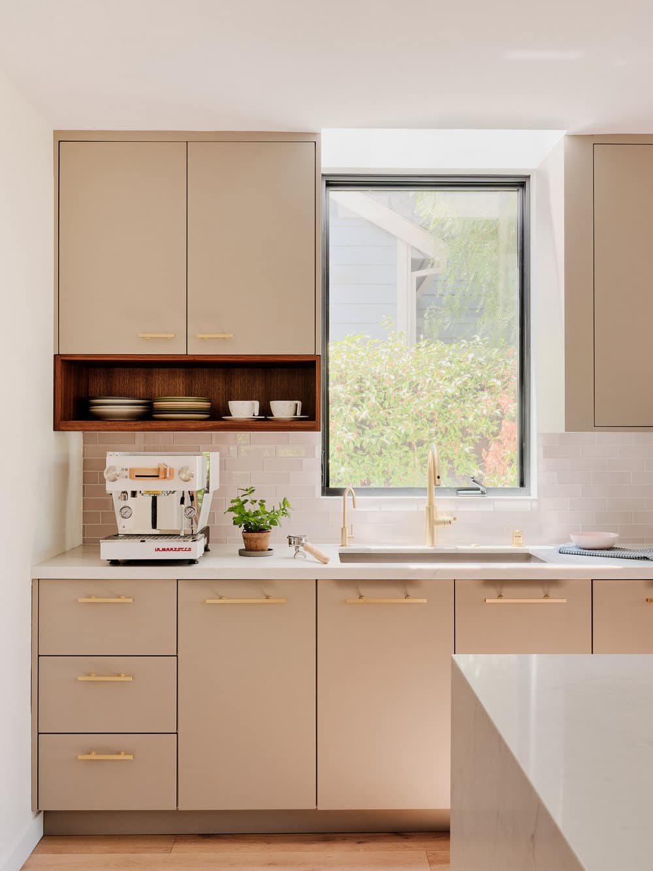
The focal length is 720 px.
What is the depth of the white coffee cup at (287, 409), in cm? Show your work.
Edges: (270, 409), (301, 409)
Actual size ≈ 12.1 cm
Size in pixels = 301 - 270 = 31 px
Distance from the camera = focal length × actual size / size in pixels = 720 × 12.1 / 31 = 281.0 cm
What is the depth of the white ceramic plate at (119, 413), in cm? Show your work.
Edges: (89, 412), (147, 412)
Actual size ≈ 22.9 cm
Size in pixels = 147 - 89 = 58 px
Distance from the camera = focal length × actual size / size in pixels = 720 × 22.9 / 58 = 284.3 cm
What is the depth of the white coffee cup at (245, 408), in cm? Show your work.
Edges: (228, 409), (259, 409)
Actual size ≈ 12.1 cm
Size in pixels = 259 - 228 = 31 px
Distance from the camera = focal length × actual size / size in pixels = 720 × 12.1 / 31 = 281.0 cm
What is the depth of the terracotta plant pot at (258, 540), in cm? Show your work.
Edges: (241, 535), (271, 535)
Actual size ≈ 11.1 cm
Size in pixels = 271 - 241 = 30 px
Distance from the camera = focal length × actual size / size in pixels = 720 × 11.1 / 30 = 266.4 cm
